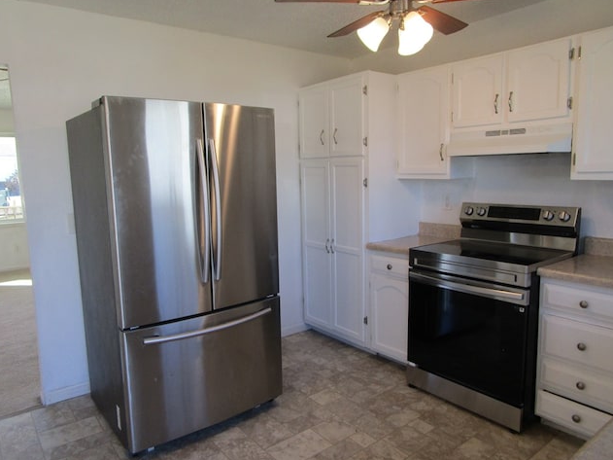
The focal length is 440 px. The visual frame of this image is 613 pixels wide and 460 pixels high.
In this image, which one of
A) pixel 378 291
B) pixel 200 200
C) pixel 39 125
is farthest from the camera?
pixel 378 291

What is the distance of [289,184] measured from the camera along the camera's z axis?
12.5 ft

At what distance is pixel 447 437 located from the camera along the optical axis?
7.85 ft

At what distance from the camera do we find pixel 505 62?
2.63 m

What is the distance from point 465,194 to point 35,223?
2.93 meters

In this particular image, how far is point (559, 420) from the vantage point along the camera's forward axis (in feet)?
7.57

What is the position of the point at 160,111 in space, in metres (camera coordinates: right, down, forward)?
(-0.72, -0.58, 2.16)

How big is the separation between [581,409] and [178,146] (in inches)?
96.0

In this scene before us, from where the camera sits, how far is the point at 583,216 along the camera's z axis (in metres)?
2.66

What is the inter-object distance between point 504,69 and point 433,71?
0.49m

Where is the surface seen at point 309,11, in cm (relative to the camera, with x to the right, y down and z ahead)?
(2, -142, 284)

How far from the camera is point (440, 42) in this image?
331cm

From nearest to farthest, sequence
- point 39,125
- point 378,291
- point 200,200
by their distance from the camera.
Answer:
point 200,200 < point 39,125 < point 378,291

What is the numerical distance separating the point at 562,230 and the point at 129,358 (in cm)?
256

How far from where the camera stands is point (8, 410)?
109 inches

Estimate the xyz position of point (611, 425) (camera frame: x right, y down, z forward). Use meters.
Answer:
(0.65, 0.42, 0.93)

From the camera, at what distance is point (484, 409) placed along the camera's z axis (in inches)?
99.0

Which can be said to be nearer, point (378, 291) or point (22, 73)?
point (22, 73)

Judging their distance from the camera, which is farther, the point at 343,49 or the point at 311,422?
the point at 343,49

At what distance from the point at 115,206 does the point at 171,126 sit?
18.9 inches

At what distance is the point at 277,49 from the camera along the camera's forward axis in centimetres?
366

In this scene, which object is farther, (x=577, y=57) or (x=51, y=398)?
(x=51, y=398)

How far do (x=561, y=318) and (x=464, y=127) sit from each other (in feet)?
4.30
